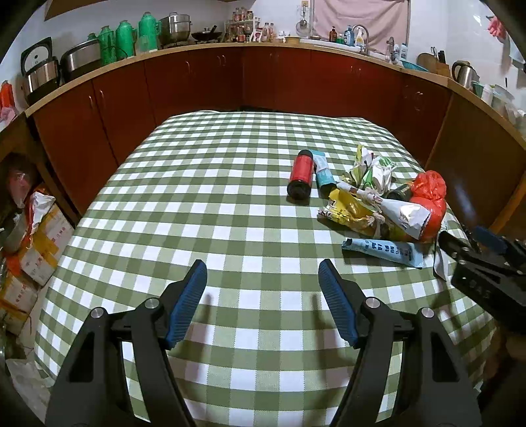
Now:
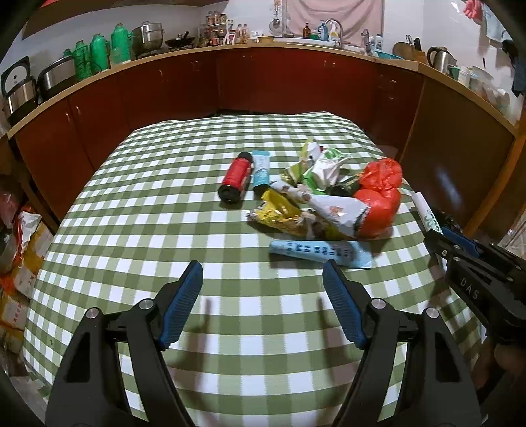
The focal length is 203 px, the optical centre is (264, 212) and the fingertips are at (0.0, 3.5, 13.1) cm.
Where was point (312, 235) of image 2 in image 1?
[379, 235]
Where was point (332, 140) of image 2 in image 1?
[376, 148]
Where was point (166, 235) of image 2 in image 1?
[232, 226]
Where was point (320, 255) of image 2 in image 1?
[389, 253]
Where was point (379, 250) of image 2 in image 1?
[427, 253]
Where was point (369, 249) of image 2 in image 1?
[421, 251]
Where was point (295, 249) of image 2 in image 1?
[371, 247]
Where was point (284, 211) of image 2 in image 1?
[353, 210]
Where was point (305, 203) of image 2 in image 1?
[376, 205]
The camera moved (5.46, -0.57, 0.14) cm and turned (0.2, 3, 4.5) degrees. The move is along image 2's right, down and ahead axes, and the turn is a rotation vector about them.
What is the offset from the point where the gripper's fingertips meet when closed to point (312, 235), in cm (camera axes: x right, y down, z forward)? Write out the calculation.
In image 1: (379, 235)
Lens distortion: too large to triangulate
Depth by eye ≈ 16.0 cm
Right of the camera = (x − centre x) × depth / focal length = (312 − 264) × 16.0 / 203 = 3.8 cm
Down from the camera = (y − centre y) × depth / focal length = (235 − 212) × 16.0 / 203 = 1.8 cm
From the fingertips = (right, down, depth) − fingertips = (3.8, 1.8, 16.0) − (0.0, 3.5, 13.1) = (3.8, -1.7, 2.9) cm
If I closed now, would that point be between the fingertips? no
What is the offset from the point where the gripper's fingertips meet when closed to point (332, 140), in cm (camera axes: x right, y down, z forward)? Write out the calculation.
In image 1: (376, 148)
Lens distortion: too large to triangulate
Depth by eye ≈ 30.5 cm
Right of the camera ≈ 11.2 cm
Down from the camera ≈ -11.8 cm
From the fingertips = (right, down, depth) − fingertips = (11.2, -11.8, 30.5) − (0.0, 3.5, 13.1) = (11.2, -15.3, 17.4) cm
If I closed now, would that point be between the fingertips? no
